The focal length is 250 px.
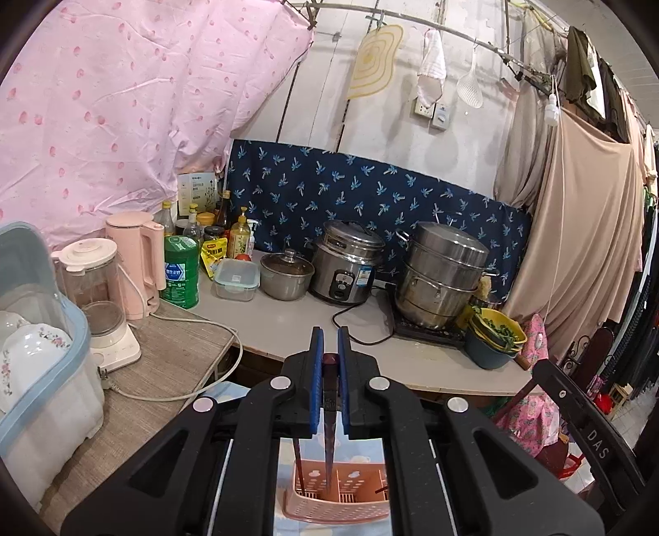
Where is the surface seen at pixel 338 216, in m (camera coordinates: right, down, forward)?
(0.035, -0.217, 1.064)

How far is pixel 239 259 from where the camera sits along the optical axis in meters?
0.906

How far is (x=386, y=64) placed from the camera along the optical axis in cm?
67.8

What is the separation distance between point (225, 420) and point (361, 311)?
852 millimetres

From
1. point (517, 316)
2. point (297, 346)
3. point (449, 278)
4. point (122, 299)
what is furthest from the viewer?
point (517, 316)

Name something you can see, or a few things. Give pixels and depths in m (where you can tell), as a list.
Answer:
- dark chopstick (328, 449)
- pink basket (335, 501)
- worktop (288, 325): 0.717 m

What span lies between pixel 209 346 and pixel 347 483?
40.7cm

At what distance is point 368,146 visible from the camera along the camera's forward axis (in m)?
1.044

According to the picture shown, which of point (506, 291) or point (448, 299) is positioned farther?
point (506, 291)

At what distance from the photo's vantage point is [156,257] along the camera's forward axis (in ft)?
1.516

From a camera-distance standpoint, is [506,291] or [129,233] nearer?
[129,233]

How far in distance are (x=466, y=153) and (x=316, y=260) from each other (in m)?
0.889

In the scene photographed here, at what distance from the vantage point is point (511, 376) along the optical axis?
677 millimetres

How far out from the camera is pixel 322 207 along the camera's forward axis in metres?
1.059

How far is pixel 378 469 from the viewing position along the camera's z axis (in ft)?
0.893

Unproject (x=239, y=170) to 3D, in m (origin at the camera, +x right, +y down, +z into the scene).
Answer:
(-0.408, -0.440, 1.037)

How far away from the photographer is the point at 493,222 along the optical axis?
977 millimetres

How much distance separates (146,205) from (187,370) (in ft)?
1.702
